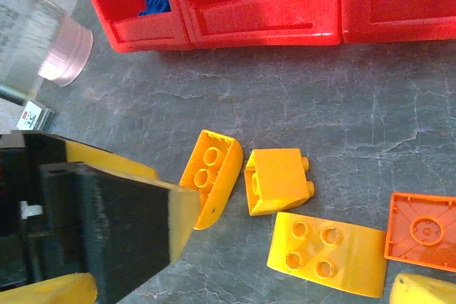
> If I stand where the camera is, which way do I move my hand to go from the orange square brick located at column 429, row 233 to the yellow brick located at column 334, row 254, left or right?
A. left
B. right
A
> If the camera pans left, will the orange square brick located at column 429, row 233 drift toward the middle of the frame?
A. yes
B. no
B
> Scanning the photo from its left edge to its right, does the centre come before or after the yellow brick located at column 334, row 254?
A. before
B. after
A
